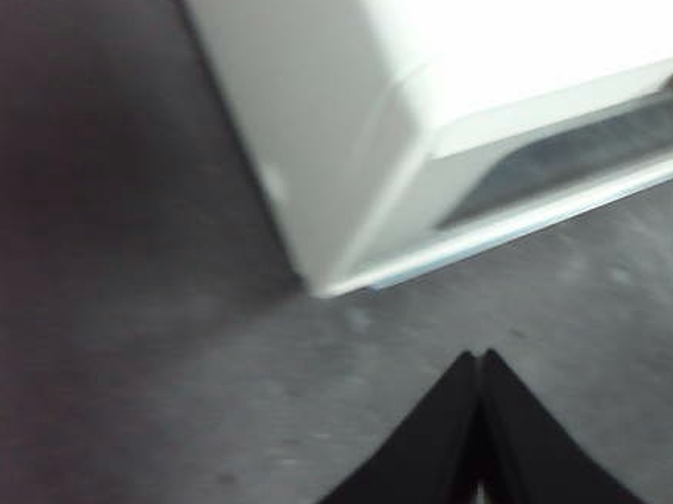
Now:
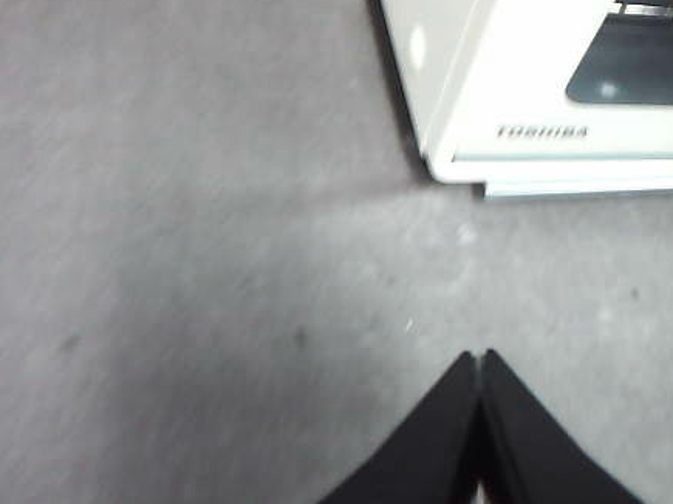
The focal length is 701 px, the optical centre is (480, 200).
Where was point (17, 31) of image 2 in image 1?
out of view
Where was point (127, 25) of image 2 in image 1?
out of view
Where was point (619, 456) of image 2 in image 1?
hidden
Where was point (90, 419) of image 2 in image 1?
out of view
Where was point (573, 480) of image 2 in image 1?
on the gripper
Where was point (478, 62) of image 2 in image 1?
[344, 242]
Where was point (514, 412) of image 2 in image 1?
on the gripper
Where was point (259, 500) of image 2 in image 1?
out of view
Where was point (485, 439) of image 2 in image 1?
on the gripper
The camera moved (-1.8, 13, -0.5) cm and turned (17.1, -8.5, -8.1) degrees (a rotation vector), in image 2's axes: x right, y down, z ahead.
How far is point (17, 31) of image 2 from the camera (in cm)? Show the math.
Match in image 1: out of view, so can't triangulate
Estimated depth ≈ 30.1 cm
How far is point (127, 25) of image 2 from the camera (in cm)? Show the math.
Match in image 1: out of view, so can't triangulate
Estimated depth ≈ 32.1 cm
